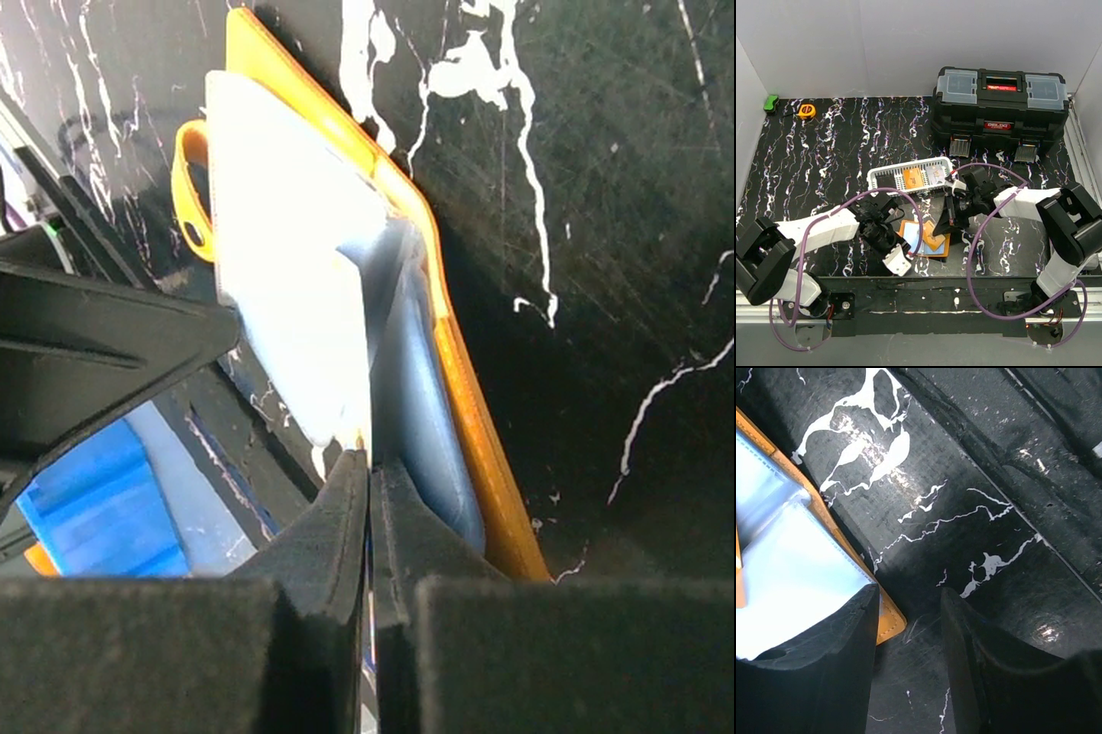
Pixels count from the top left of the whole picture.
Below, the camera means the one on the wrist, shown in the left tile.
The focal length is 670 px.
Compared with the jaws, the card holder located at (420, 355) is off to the right.
